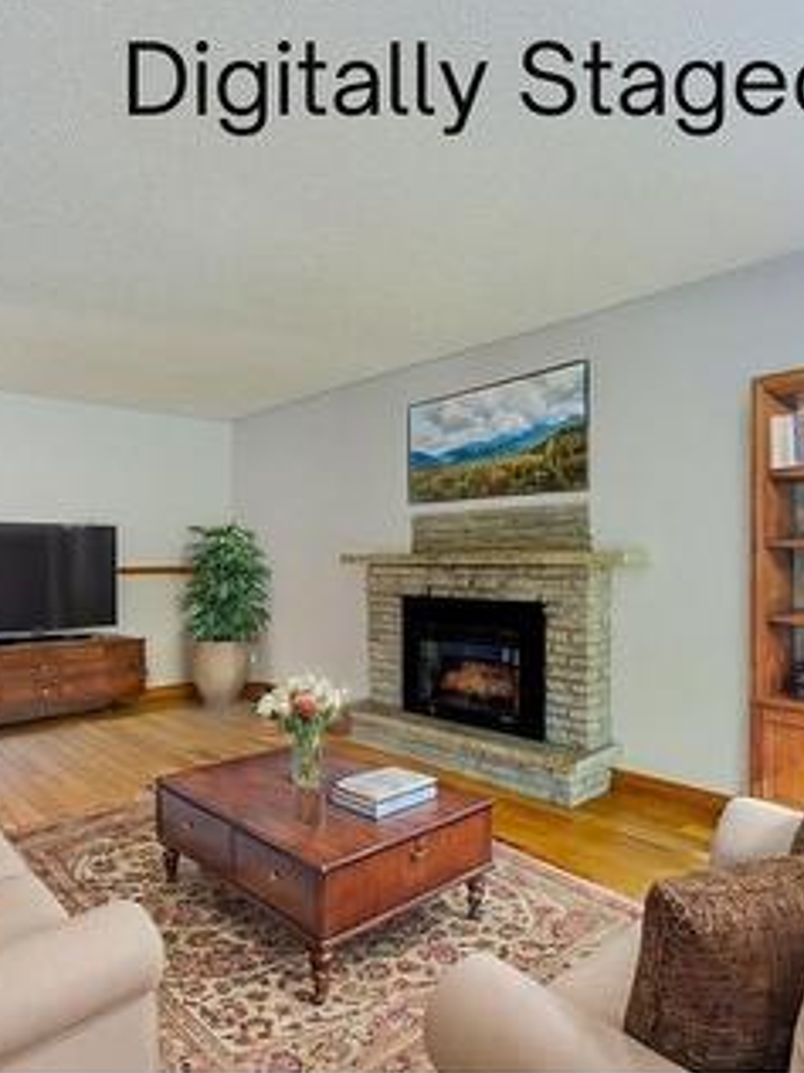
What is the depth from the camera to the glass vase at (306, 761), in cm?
248.2
